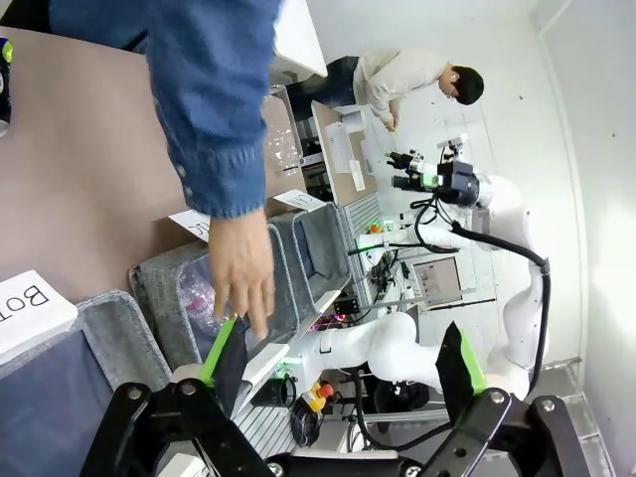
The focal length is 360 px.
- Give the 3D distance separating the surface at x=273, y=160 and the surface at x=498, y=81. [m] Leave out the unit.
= 2.48
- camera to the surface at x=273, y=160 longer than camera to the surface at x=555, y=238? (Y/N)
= N
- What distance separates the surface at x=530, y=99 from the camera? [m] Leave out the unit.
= 2.35
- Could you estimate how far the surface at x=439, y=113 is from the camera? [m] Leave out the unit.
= 2.62
